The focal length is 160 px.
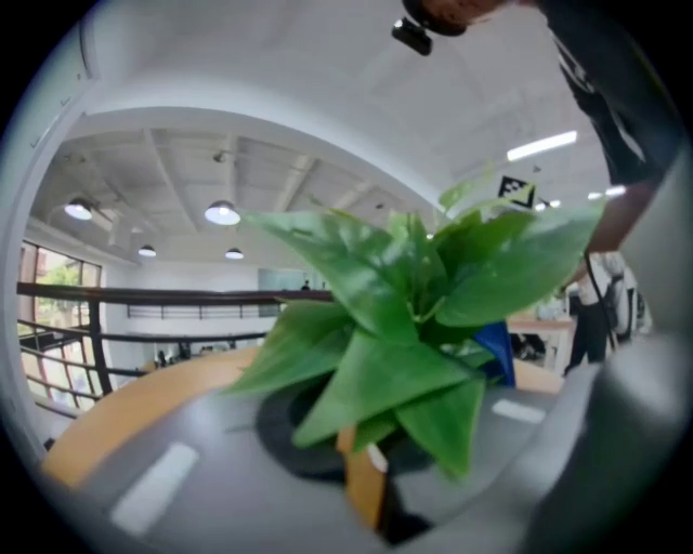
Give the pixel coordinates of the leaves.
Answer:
(400, 313)

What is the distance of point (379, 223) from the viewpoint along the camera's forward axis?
577.9 centimetres

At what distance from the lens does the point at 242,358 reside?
46.7 centimetres

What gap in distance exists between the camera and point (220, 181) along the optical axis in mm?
2870

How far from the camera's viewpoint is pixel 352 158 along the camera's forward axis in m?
1.282

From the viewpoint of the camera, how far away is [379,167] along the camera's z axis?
1.432m

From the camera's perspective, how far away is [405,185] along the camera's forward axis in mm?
1683

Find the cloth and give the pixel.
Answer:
(496, 348)
